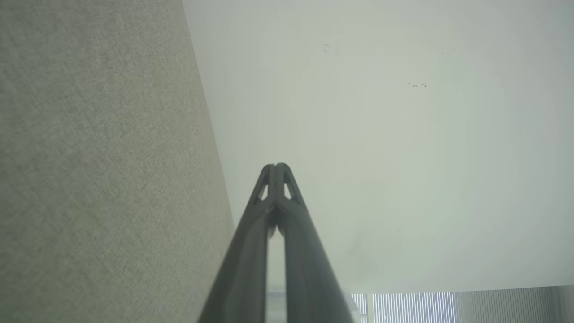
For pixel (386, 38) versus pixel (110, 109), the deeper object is pixel (386, 38).
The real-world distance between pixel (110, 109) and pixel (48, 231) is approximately 9 centimeters.
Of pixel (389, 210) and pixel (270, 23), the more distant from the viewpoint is pixel (389, 210).
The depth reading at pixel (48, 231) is 12 centimeters.
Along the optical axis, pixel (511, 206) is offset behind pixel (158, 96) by 54 centimeters.
